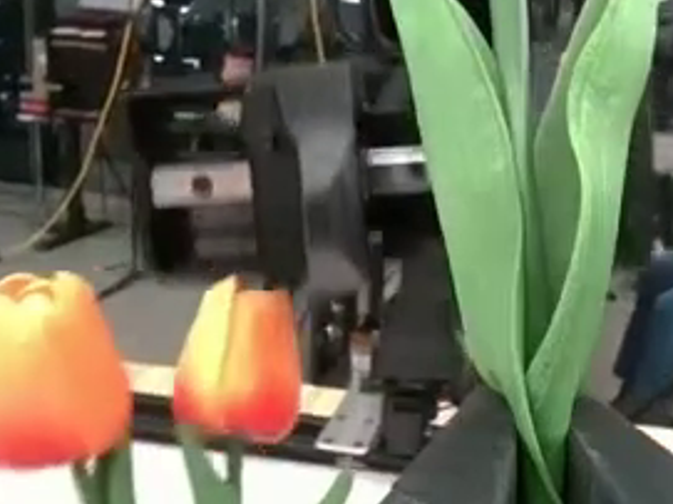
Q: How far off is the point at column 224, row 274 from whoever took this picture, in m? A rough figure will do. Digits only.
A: 0.24
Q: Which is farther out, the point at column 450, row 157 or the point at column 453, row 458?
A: point at column 450, row 157
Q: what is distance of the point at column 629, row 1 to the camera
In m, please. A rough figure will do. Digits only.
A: 0.10
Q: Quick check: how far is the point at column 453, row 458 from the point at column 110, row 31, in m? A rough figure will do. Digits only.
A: 4.63
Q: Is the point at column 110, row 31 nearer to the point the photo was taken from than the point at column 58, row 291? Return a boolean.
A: False
